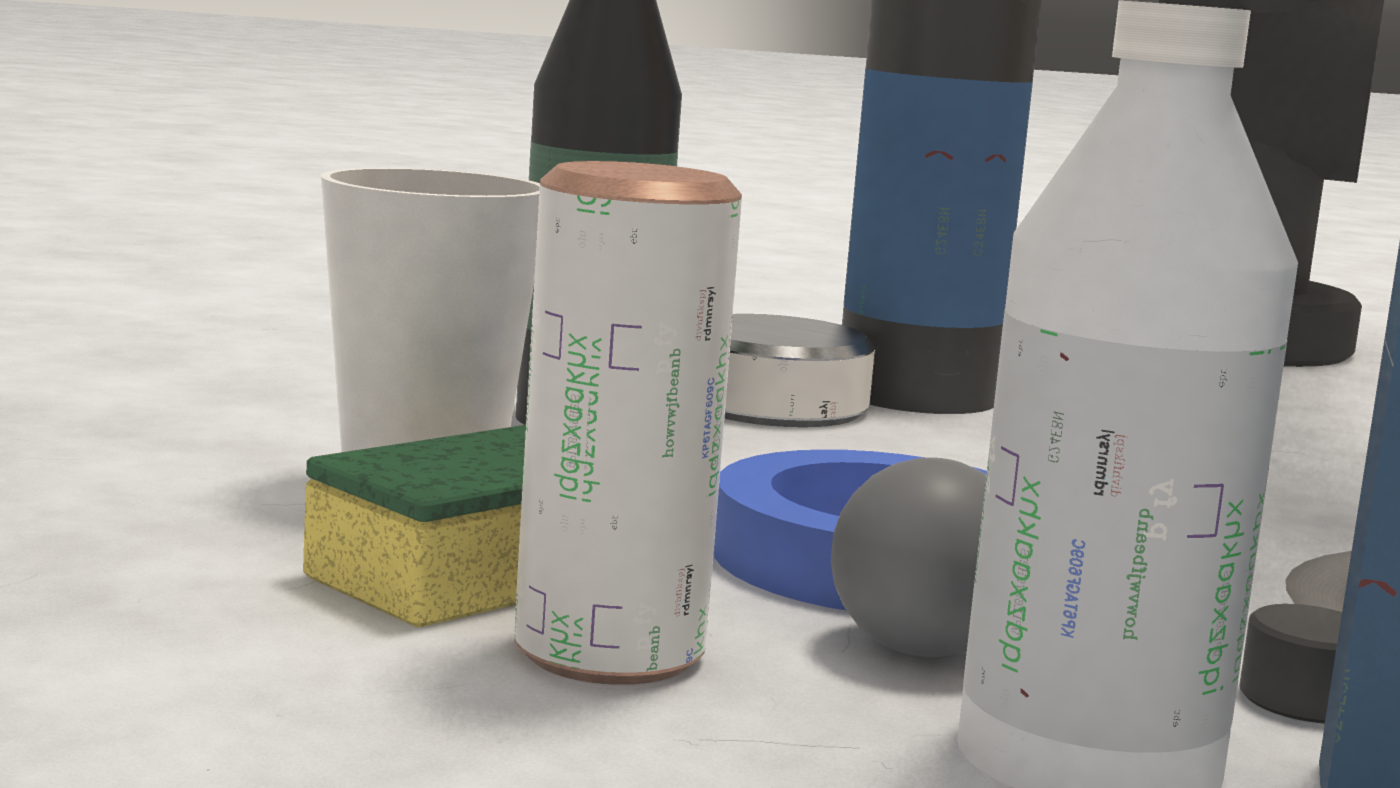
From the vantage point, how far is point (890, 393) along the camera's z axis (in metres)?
0.865

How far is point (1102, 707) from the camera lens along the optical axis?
1.462 ft

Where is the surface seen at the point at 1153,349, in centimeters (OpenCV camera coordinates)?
(10.2, -1.0, 42.7)

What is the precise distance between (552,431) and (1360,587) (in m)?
0.201

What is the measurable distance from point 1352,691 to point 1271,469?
375mm

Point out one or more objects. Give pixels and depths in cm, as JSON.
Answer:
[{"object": "ball", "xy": [912, 555], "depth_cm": 51.7}, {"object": "can", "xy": [625, 418], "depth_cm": 48.6}]

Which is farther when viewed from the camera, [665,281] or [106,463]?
[106,463]

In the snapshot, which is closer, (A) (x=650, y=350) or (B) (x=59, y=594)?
(A) (x=650, y=350)

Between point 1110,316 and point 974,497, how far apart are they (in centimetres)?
10.7

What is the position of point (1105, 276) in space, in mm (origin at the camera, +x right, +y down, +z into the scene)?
(91, -26, 428)

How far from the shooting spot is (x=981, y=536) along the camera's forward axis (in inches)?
18.55

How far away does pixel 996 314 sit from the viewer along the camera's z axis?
868mm

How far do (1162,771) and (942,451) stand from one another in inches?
13.76

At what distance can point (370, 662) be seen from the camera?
508 mm

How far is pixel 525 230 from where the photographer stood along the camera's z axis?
63.4 centimetres

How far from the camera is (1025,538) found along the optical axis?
0.450m

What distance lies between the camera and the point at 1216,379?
0.430 meters
